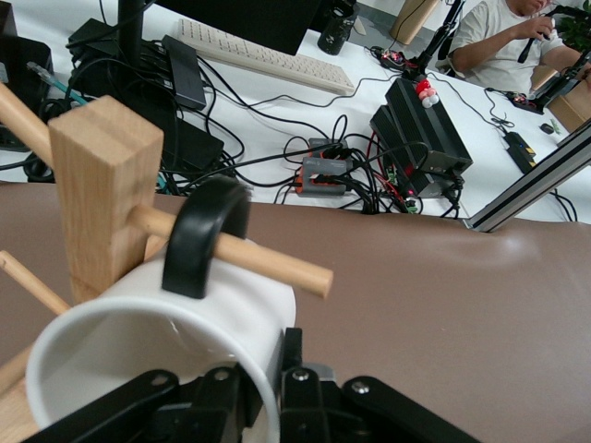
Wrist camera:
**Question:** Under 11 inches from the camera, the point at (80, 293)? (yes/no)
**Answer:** Yes.

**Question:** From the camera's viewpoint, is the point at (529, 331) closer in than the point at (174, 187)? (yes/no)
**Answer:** No.

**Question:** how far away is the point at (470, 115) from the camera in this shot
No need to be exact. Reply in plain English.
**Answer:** It's 48 inches away.

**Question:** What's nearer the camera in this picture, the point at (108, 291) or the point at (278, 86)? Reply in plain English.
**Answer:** The point at (108, 291), I think.

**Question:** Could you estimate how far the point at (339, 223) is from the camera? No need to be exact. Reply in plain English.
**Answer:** I'd say 25 inches.

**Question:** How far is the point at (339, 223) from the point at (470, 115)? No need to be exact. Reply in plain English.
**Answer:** Roughly 33 inches.

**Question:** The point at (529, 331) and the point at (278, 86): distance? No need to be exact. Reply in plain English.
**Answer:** approx 29 inches

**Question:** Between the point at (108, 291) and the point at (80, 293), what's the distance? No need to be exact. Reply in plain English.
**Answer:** Around 2 inches.

